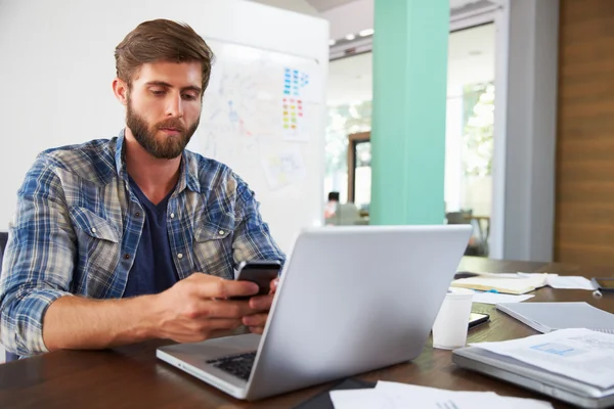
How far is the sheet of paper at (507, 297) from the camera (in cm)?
136.9
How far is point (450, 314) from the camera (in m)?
0.896
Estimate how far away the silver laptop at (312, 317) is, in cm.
69.3
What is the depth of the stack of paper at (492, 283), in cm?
155.3
